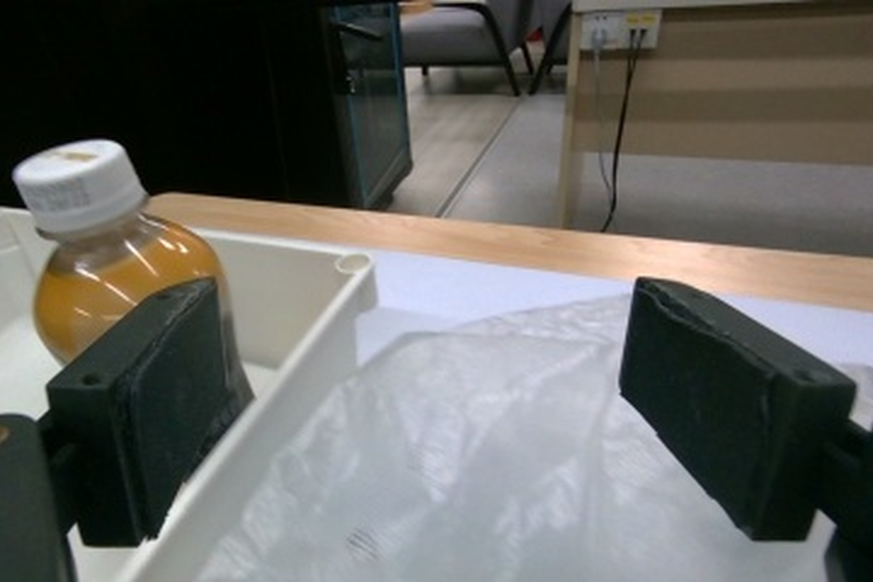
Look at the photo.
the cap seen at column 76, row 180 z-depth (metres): 0.142
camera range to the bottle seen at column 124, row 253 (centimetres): 15.7
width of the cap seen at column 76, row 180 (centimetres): 2.9
